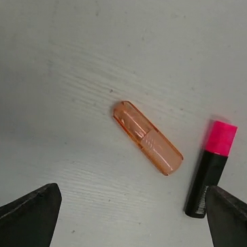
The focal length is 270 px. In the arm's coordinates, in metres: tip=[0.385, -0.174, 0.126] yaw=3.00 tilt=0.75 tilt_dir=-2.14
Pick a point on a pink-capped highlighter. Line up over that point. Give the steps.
Pink-capped highlighter: at (210, 169)
Spot straight below the gripper: (94, 156)
Gap right in the image ≈ 0.114 m
Gap up in the image ≈ -0.017 m
Image right, in the arm's axes = (cos(yaw), sin(yaw)) = (cos(3.00), sin(3.00)) = (-0.990, 0.141)
Image up, in the arm's axes = (-sin(yaw), cos(yaw)) = (-0.141, -0.990)
Move = gap right × image right + gap up × image up = 0.114 × (-0.990, 0.141) + (-0.017) × (-0.141, -0.990) = (-0.110, 0.033) m
New position = tip + move = (0.385, -0.174) + (-0.110, 0.033) = (0.275, -0.141) m
Length of the move = √((-0.110)² + 0.033²) = 0.115 m
Already lined up (within 0.02 m)? 0.115 ≥ 0.02, so no
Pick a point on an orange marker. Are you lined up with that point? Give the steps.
Orange marker: at (147, 137)
Spot straight below the gripper: (94, 156)
Gap right in the image ≈ 0.046 m
Gap up in the image ≈ 0.018 m
Image right, in the arm's axes = (cos(yaw), sin(yaw)) = (cos(3.00), sin(3.00)) = (-0.990, 0.141)
Image up, in the arm's axes = (-sin(yaw), cos(yaw)) = (-0.141, -0.990)
Move = gap right × image right + gap up × image up = 0.046 × (-0.990, 0.141) + 0.018 × (-0.141, -0.990) = (-0.048, -0.011) m
New position = tip + move = (0.385, -0.174) + (-0.048, -0.011) = (0.337, -0.185) m
Length of the move = √((-0.048)² + (-0.011)²) = 0.049 m
Lined up (within 0.02 m)? 0.049 ≥ 0.02, so no
